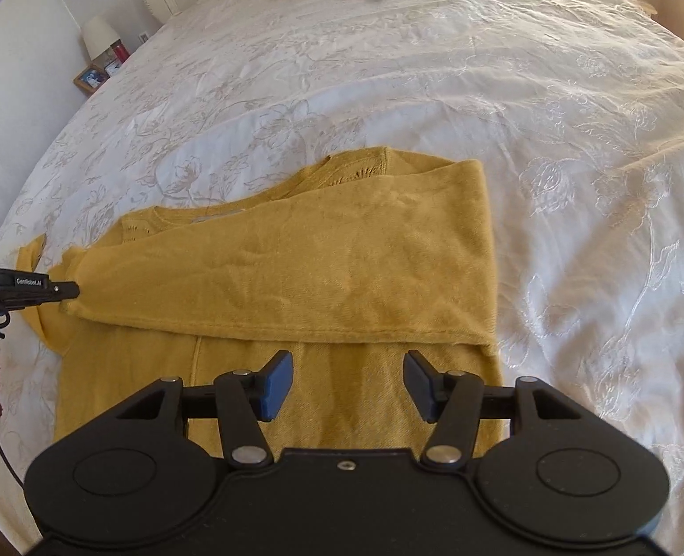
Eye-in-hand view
- If you measured from the camera, would the spot at (336, 417) or the spot at (419, 369) be closer?
- The spot at (419, 369)
- Camera-to-spot at (125, 117) range?
- 54.1cm
- Is the spot at (556, 179) more distant from the camera than 50cm?
- No
- Distance of the spot at (172, 259) from the lens?
- 26.9cm
- The spot at (567, 324) or the spot at (300, 20), farther from camera?
- The spot at (300, 20)
